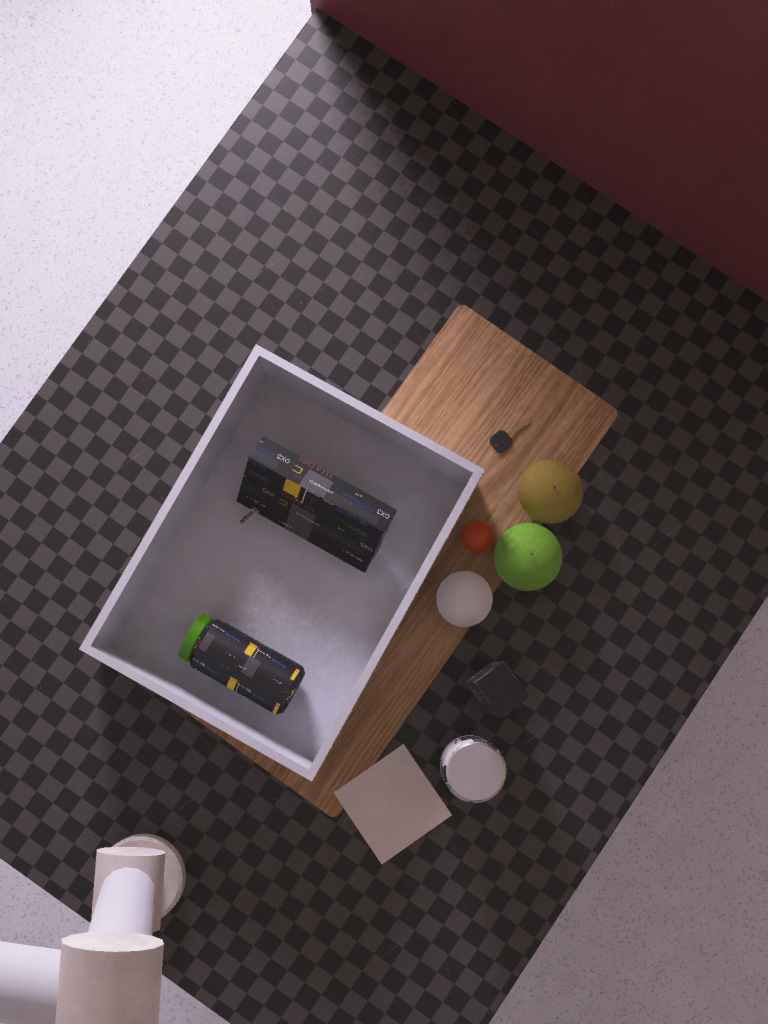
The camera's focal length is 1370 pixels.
- the tile at (392, 804) → point (268, 702) length: 0.20 m
- measured depth of the key at (506, 437): 1.68 m
- lens-to-ball at (464, 598) distance: 1.60 m
